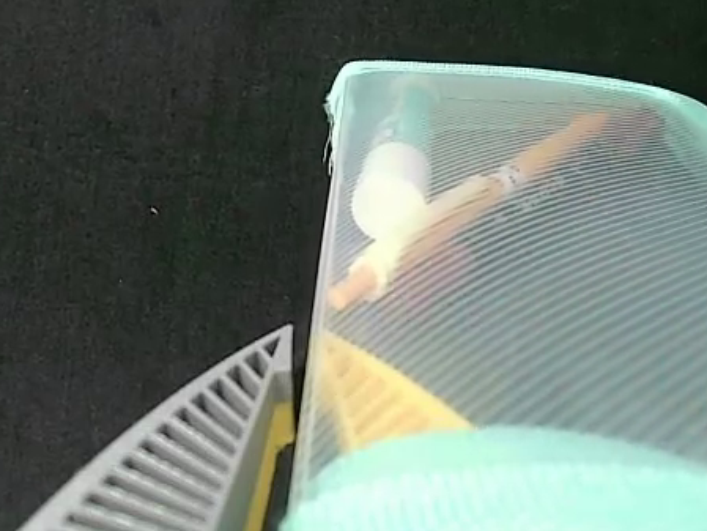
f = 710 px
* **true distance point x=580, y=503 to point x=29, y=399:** 23.2 cm
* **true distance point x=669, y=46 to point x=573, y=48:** 3.1 cm
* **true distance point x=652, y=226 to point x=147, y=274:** 16.8 cm
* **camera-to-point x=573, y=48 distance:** 24.0 cm
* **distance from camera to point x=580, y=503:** 7.7 cm
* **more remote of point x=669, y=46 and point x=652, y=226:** Point x=669, y=46
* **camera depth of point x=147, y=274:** 25.6 cm
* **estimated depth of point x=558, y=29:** 24.1 cm
